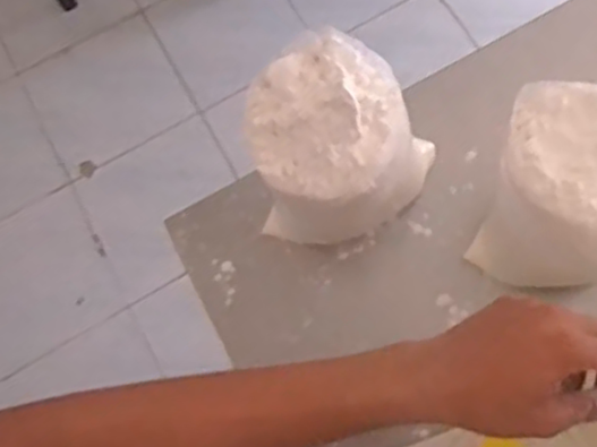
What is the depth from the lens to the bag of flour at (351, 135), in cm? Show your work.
Opposite edges: (330, 27), (330, 244)
Physical size across the line of sight ≈ 18.8 cm
Apparent size = 244 - 27 = 217 px
Focal length ≈ 770 px
Distance from the camera = focal length * physical size / apparent size = 770 * 18.8 / 217 = 66.7 cm
